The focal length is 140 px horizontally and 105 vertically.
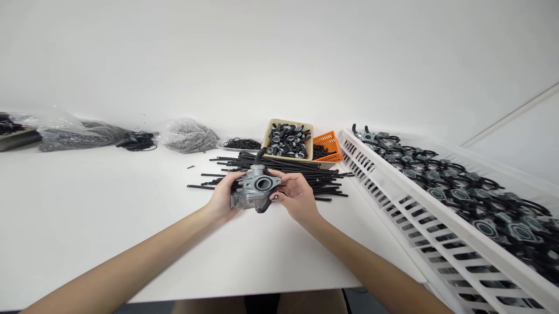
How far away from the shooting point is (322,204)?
33.3 centimetres

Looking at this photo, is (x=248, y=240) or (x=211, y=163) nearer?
(x=248, y=240)

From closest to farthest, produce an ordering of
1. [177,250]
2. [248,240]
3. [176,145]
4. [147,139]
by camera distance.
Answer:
[177,250] < [248,240] < [176,145] < [147,139]

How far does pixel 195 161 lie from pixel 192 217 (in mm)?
263

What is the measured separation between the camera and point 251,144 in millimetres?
500

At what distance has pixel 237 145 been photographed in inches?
19.23

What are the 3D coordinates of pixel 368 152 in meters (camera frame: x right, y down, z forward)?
(0.231, -0.013, 0.369)

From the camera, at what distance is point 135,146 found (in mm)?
428

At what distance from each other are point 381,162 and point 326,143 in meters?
0.21

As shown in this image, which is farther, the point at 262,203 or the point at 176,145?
the point at 176,145

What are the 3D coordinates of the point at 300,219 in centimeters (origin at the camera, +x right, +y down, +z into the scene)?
(2.8, 13.4, 22.2)

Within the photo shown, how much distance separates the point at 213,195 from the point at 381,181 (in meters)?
0.37

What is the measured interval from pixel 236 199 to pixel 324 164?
297 millimetres

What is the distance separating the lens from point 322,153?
473 millimetres

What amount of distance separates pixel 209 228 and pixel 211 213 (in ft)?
0.12

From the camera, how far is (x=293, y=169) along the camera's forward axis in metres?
0.37

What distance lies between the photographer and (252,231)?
246mm

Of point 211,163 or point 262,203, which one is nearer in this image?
point 262,203

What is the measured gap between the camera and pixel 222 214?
8.34 inches

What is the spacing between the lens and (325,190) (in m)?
0.37

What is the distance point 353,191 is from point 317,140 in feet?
0.83

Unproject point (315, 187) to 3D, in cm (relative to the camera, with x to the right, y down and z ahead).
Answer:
(9.0, 11.1, 37.6)

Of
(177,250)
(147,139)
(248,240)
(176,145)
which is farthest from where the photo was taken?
(147,139)
